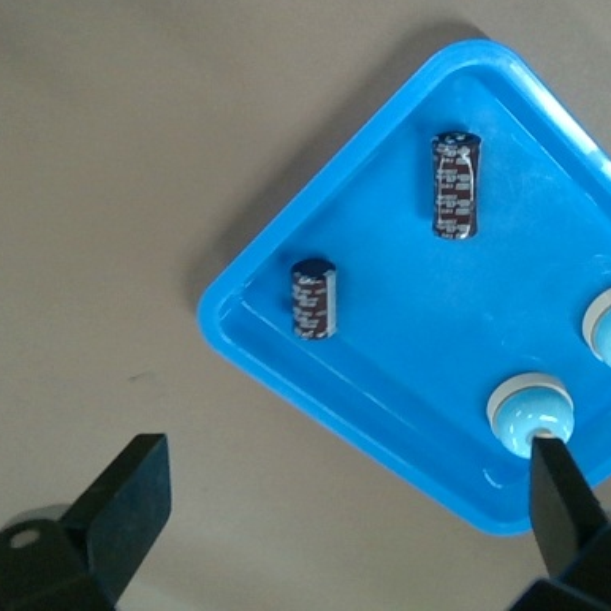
fingertip plane to the tray at (399, 326) ... 27.3 cm
the tray at (399, 326) lateral offset from jaws ... 1.8 cm right
